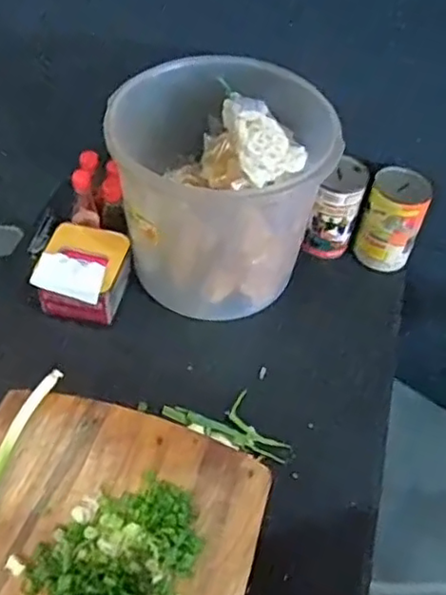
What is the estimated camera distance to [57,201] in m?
1.400

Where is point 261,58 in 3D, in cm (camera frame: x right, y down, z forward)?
(5.3, -32.8, 85.5)

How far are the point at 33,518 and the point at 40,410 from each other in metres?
0.106

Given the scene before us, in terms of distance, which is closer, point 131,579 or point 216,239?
point 131,579

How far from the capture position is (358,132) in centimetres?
88.5

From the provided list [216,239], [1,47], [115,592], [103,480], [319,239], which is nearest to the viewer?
[115,592]

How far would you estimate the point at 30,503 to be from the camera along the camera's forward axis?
59.4 cm

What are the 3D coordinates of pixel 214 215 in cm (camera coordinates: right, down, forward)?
(-1.1, -10.1, 77.4)

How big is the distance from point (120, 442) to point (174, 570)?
0.422 feet

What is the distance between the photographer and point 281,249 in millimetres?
833

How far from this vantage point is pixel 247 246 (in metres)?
0.810

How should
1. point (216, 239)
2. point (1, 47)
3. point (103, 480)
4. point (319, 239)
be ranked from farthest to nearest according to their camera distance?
point (1, 47) > point (319, 239) > point (216, 239) > point (103, 480)

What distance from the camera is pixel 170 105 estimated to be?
0.893 m

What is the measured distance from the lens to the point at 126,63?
1.029 metres

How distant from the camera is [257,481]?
619 mm

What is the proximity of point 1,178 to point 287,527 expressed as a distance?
3.213ft

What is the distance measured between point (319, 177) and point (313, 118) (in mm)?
179

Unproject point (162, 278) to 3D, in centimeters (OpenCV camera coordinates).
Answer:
(-8.7, -2.7, 90.4)

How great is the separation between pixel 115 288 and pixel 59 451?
30.3cm

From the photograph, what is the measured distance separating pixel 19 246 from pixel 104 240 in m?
0.284

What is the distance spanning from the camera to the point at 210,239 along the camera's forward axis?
32.97 inches

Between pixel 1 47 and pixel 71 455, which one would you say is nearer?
pixel 71 455

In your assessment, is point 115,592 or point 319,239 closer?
point 115,592
